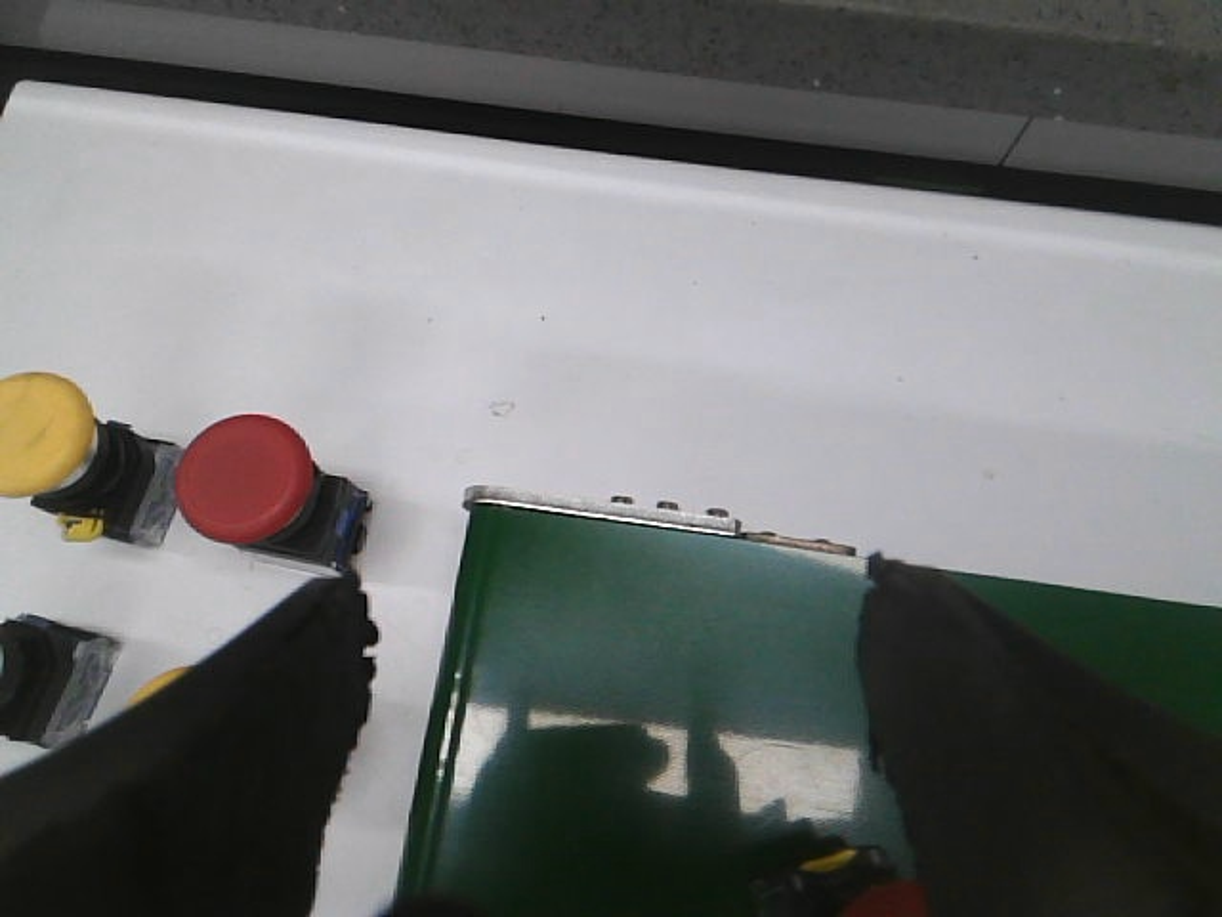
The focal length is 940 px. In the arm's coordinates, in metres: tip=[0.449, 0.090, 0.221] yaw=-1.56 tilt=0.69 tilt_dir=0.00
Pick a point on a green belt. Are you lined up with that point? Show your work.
Green belt: at (650, 652)
Where the gripper would land, going straight down: (585, 721)
Error right in the picture ≈ 0.017 m
Error up in the picture ≈ 0.018 m
Picture right, in the arm's axes = (cos(yaw), sin(yaw)) = (cos(-1.56), sin(-1.56)) = (0.011, -1.000)
Picture up, in the arm's axes = (-sin(yaw), cos(yaw)) = (1.000, 0.011)
Move = error right × picture right + error up × picture up = 0.017 × (0.011, -1.000) + 0.018 × (1.000, 0.011) = (0.018, -0.017) m
Target = tip + move = (0.449, 0.090) + (0.018, -0.017) = (0.467, 0.073) m
Length of the move = √(0.018² + (-0.017)²) = 0.025 m
Lined up (within 0.02 m)? 0.025 ≥ 0.02, so no
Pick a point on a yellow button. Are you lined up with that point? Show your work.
Yellow button: at (42, 430)
Where the gripper would land, going straight down: (585, 721)
Error right in the picture ≈ -0.156 m
Error up in the picture ≈ 0.074 m
Picture right, in the arm's axes = (cos(yaw), sin(yaw)) = (cos(-1.56), sin(-1.56)) = (0.011, -1.000)
Picture up, in the arm's axes = (-sin(yaw), cos(yaw)) = (1.000, 0.011)
Move = error right × picture right + error up × picture up = -0.156 × (0.011, -1.000) + 0.074 × (1.000, 0.011) = (0.072, 0.157) m
Target = tip + move = (0.449, 0.090) + (0.072, 0.157) = (0.521, 0.247) m
Length of the move = √(0.072² + 0.157²) = 0.173 m
Lined up (within 0.02 m)? 0.173 ≥ 0.02, so no
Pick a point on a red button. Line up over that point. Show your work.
Red button: at (245, 480)
Where the gripper would land, going straight down: (585, 721)
Error right in the picture ≈ -0.097 m
Error up in the picture ≈ 0.061 m
Picture right, in the arm's axes = (cos(yaw), sin(yaw)) = (cos(-1.56), sin(-1.56)) = (0.011, -1.000)
Picture up, in the arm's axes = (-sin(yaw), cos(yaw)) = (1.000, 0.011)
Move = error right × picture right + error up × picture up = -0.097 × (0.011, -1.000) + 0.061 × (1.000, 0.011) = (0.060, 0.098) m
Target = tip + move = (0.449, 0.090) + (0.060, 0.098) = (0.509, 0.188) m
Length of the move = √(0.060² + 0.098²) = 0.115 m
Lined up to begin with (within 0.02 m)? 0.115 ≥ 0.02, so no
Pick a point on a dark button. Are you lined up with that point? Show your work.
Dark button: at (29, 669)
Where the gripper would land, going straight down: (585, 721)
Error right in the picture ≈ -0.164 m
Error up in the picture ≈ 0.011 m
Picture right, in the arm's axes = (cos(yaw), sin(yaw)) = (cos(-1.56), sin(-1.56)) = (0.011, -1.000)
Picture up, in the arm's axes = (-sin(yaw), cos(yaw)) = (1.000, 0.011)
Move = error right × picture right + error up × picture up = -0.164 × (0.011, -1.000) + 0.011 × (1.000, 0.011) = (0.009, 0.164) m
Target = tip + move = (0.449, 0.090) + (0.009, 0.164) = (0.458, 0.254) m
Length of the move = √(0.009² + 0.164²) = 0.164 m
Lined up (within 0.02 m)? 0.164 ≥ 0.02, so no
